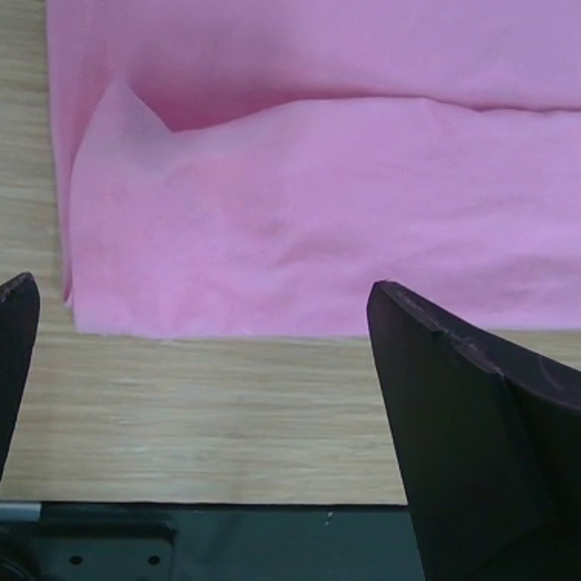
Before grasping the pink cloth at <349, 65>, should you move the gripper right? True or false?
true
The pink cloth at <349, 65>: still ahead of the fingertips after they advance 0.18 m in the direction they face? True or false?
false
